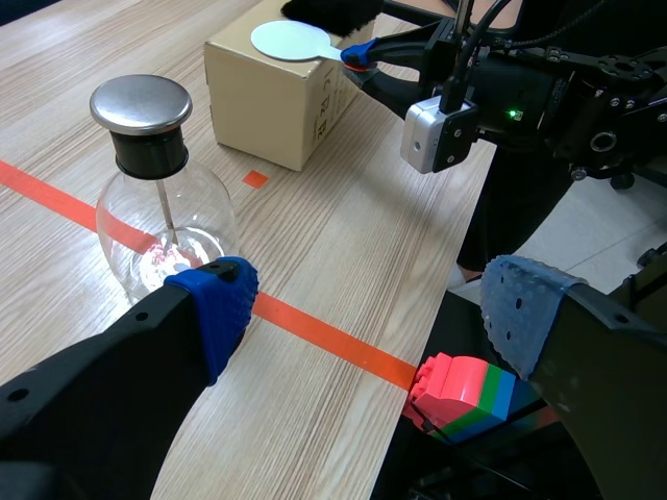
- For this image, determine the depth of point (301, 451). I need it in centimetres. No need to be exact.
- approx. 27 centimeters
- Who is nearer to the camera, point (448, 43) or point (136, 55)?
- point (448, 43)
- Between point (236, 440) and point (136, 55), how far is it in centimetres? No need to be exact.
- approx. 46 centimeters
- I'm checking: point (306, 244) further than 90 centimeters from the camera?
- no
